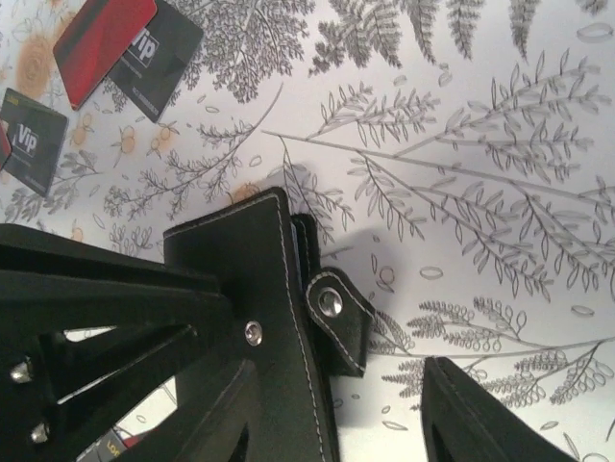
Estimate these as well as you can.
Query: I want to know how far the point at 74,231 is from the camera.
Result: 25.6 cm, roughly.
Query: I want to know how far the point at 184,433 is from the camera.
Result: 6.3 cm, roughly.
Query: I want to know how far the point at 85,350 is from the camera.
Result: 15.9 cm, roughly.
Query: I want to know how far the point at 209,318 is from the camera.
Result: 14.7 cm, roughly.
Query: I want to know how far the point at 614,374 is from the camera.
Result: 11.1 cm, roughly.
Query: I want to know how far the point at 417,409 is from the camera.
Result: 14.1 cm, roughly.
